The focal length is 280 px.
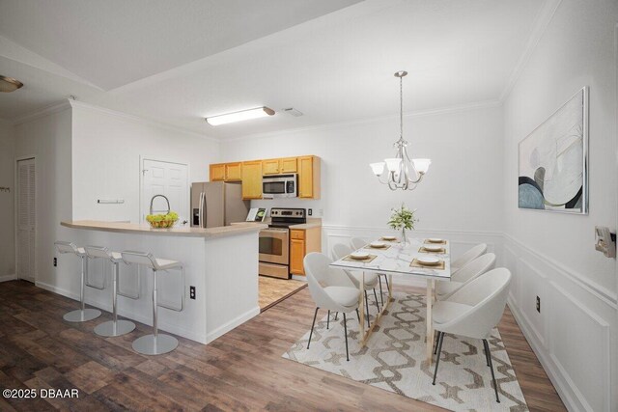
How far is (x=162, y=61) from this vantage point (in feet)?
9.05

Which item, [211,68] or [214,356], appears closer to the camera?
[214,356]

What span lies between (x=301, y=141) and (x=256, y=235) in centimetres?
253

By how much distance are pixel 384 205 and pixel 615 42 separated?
336 centimetres

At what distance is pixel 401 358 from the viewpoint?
2.30 meters

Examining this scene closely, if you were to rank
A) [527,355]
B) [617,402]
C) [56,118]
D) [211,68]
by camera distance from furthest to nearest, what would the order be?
[56,118] > [211,68] > [527,355] > [617,402]

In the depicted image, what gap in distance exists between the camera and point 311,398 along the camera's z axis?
186 cm

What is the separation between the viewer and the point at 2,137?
4.50m

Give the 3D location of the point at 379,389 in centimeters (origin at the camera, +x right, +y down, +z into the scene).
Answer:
(49, 128, 195)

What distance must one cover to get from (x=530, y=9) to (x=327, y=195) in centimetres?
349

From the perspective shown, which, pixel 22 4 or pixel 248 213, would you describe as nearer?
pixel 22 4

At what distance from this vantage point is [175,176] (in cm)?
514

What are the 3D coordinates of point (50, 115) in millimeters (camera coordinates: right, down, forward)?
(-3726, -1309, 4023)

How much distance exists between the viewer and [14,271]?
15.4 feet

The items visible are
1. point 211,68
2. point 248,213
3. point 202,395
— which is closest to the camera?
point 202,395

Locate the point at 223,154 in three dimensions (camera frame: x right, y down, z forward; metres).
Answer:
(-1.86, -1.12, 6.08)

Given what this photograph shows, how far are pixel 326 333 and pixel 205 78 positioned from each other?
3006 mm

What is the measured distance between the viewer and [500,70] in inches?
116

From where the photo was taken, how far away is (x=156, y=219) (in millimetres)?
2883

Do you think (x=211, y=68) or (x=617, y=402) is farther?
(x=211, y=68)

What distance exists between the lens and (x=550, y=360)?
6.64 feet

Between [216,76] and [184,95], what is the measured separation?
0.78 m

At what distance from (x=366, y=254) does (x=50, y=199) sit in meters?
4.56
